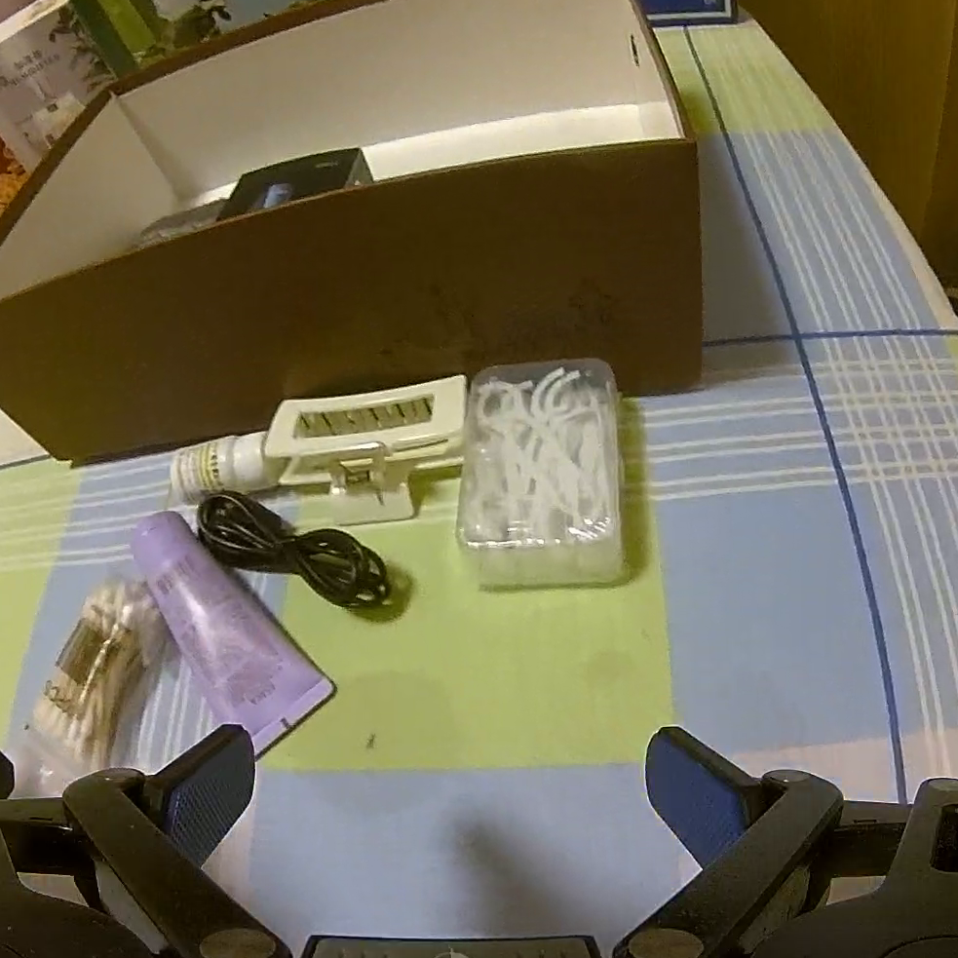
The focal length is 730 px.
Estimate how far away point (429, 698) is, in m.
0.26
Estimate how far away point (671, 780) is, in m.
0.12
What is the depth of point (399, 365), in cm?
28.9
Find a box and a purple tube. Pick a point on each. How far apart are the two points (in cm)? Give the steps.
Box: pixel (530, 210), depth ≈ 21.3 cm
Purple tube: pixel (254, 677), depth ≈ 26.5 cm
Offset in the image plane ≈ 18.4 cm
Depth offset = 26.5 − 21.3 = 5.2 cm
Straight-line distance = √(offset in the image plane² + depth offset²) = √(18.4² + 5.2²) = 19.1 cm
